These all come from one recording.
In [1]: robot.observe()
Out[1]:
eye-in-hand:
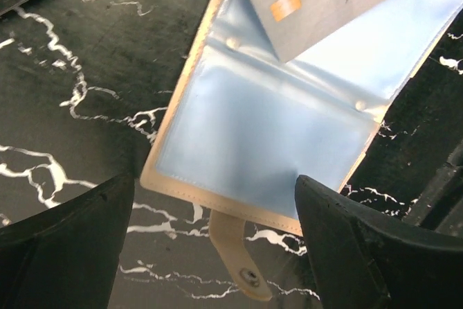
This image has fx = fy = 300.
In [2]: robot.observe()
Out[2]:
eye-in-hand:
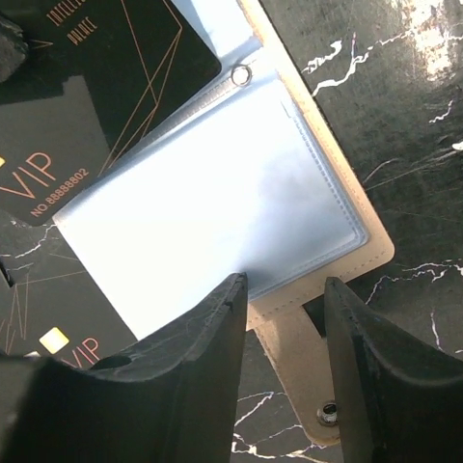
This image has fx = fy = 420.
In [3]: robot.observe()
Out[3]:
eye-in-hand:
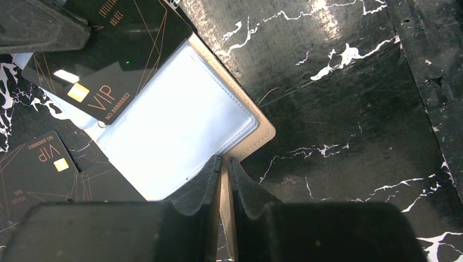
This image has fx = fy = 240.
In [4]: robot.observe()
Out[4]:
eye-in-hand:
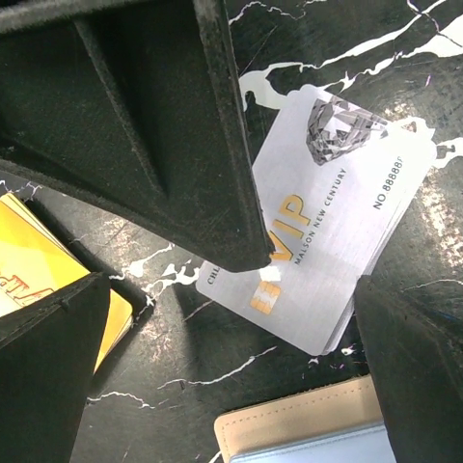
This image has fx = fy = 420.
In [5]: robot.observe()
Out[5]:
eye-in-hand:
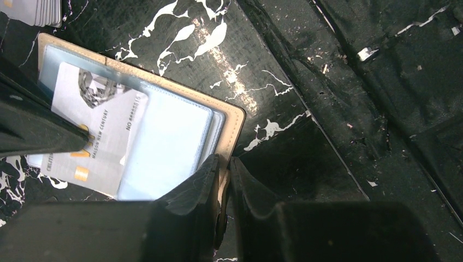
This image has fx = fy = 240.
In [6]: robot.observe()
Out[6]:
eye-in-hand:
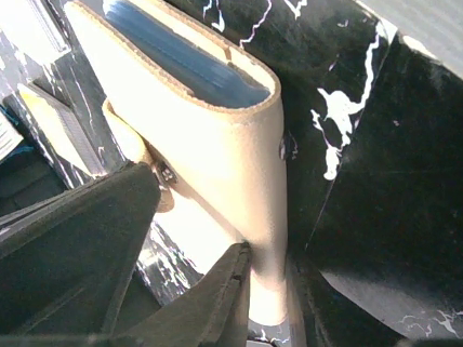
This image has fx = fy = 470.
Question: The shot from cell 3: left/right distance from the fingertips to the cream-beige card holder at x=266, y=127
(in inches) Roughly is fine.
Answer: 1 to the right

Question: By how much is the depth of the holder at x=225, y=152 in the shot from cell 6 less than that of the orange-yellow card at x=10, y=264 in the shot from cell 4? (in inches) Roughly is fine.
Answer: 3

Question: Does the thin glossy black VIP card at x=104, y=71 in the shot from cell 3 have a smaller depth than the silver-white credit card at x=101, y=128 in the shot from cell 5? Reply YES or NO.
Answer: YES.

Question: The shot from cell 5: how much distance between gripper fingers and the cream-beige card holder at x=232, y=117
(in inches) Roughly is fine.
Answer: 1

